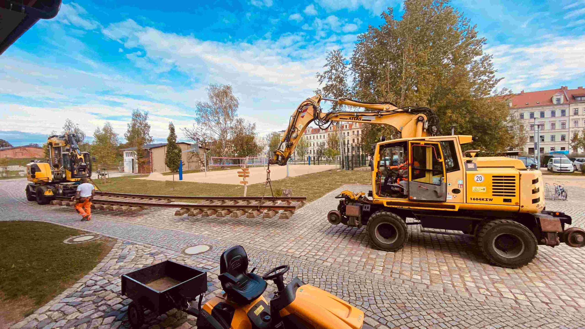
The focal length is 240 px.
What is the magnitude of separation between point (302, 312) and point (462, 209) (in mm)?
4962

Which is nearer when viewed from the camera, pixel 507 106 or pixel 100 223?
pixel 100 223

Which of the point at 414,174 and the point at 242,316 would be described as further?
the point at 414,174

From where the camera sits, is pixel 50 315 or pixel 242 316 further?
pixel 50 315

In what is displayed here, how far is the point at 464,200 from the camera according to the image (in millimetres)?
5262

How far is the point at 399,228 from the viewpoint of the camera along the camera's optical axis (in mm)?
5742

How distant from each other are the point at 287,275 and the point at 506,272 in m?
4.29

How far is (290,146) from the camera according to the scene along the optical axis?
26.0 feet

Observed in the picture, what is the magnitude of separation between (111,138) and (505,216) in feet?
251

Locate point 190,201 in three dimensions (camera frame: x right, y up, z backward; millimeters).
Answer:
(-5077, -1855, -12109)

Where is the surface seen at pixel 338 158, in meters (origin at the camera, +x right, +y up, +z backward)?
(8.93, 1.17, -47.09)

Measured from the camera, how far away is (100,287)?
4.30 meters

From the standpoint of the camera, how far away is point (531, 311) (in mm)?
3564

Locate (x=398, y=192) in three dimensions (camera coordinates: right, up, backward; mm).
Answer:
(2613, -677, -5992)

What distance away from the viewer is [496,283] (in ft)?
14.3

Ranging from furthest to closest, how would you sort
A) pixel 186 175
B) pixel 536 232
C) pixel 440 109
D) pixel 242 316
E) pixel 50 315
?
1. pixel 186 175
2. pixel 440 109
3. pixel 536 232
4. pixel 50 315
5. pixel 242 316

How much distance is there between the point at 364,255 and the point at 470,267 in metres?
2.09

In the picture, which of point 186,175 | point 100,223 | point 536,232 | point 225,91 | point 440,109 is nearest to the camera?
point 536,232

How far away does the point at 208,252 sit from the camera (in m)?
5.87

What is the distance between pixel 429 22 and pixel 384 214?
2592cm

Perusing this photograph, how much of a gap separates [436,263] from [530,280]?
4.91 ft

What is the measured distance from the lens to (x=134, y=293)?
3264 mm

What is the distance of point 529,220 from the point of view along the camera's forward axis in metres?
5.11
